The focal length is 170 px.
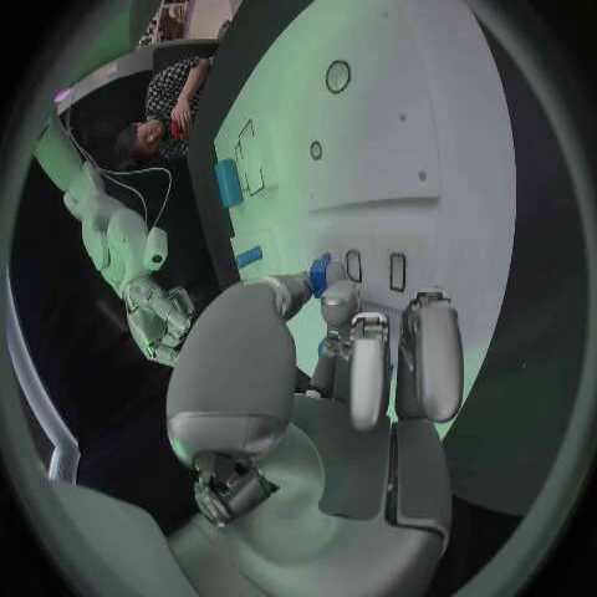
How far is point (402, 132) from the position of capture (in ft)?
0.236

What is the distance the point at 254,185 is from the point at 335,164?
10.7 centimetres

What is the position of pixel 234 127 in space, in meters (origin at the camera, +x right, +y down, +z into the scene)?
(-0.101, -0.209, 0.195)

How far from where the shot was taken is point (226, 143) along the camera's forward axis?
22.5cm

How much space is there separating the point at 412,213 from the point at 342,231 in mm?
58

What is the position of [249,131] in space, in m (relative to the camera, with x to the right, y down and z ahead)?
(-0.058, -0.152, 0.151)

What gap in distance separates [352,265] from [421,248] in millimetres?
57

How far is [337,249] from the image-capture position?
14.5cm

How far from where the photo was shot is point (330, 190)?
12.6 centimetres

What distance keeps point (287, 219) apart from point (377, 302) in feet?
0.393

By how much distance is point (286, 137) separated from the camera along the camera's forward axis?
137 mm

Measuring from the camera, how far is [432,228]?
85 mm

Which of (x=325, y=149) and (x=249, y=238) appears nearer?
(x=325, y=149)

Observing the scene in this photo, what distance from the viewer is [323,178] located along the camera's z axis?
126 mm

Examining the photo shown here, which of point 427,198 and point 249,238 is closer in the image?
point 427,198

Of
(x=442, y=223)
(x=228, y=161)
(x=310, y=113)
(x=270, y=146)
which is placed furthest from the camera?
(x=228, y=161)

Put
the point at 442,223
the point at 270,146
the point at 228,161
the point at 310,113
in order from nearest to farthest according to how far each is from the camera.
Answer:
the point at 442,223 < the point at 310,113 < the point at 270,146 < the point at 228,161

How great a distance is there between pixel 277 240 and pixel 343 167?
4.73 inches

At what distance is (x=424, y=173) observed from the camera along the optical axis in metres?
0.073

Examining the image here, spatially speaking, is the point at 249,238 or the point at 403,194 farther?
the point at 249,238

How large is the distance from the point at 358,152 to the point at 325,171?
0.032m

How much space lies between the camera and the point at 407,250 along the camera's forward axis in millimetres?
100

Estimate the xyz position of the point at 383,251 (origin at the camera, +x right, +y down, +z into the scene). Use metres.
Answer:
(0.060, -0.027, 0.113)
